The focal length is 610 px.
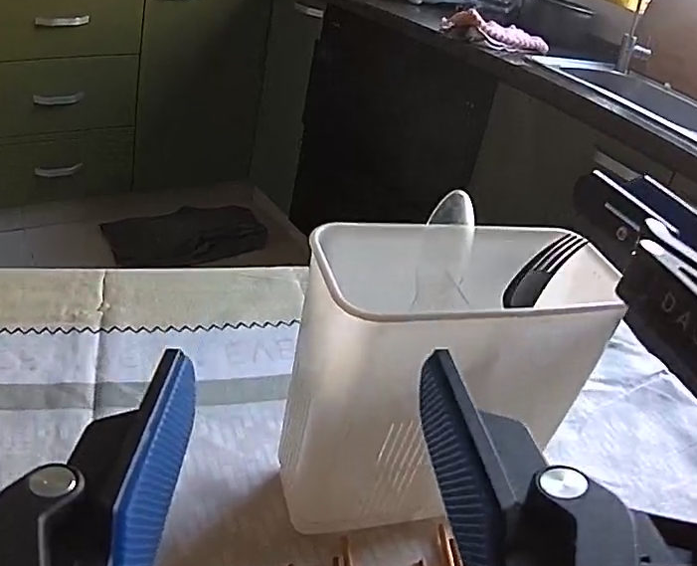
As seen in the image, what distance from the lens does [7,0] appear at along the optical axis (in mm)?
1233

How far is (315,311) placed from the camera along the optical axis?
240mm

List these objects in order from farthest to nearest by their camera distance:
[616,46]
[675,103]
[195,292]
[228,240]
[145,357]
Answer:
[228,240] → [616,46] → [675,103] → [195,292] → [145,357]

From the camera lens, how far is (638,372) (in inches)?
18.58

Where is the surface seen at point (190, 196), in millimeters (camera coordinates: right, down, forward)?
(-524, -284, 1972)

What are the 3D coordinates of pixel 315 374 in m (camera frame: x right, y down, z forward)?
(-0.013, 0.037, 0.246)

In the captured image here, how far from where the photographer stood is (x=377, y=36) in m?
1.336

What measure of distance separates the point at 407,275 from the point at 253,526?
155 mm

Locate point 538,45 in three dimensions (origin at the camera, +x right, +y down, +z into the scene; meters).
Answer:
(0.409, -0.490, 1.180)

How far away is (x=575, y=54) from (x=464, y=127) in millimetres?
388

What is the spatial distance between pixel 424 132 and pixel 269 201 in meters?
0.773

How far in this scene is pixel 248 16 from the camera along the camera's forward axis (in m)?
1.649

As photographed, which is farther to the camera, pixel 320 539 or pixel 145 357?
pixel 145 357

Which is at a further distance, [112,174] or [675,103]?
[112,174]

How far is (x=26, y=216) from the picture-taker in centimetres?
163.0

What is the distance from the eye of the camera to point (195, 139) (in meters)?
1.811

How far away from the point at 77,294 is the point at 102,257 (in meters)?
1.315

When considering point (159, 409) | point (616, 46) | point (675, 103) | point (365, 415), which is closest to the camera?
point (159, 409)

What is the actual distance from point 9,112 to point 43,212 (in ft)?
1.130

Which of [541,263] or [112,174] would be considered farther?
[112,174]

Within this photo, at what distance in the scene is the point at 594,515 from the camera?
7.5 centimetres

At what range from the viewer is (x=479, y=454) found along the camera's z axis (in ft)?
0.308

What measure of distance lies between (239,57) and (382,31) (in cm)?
57.4
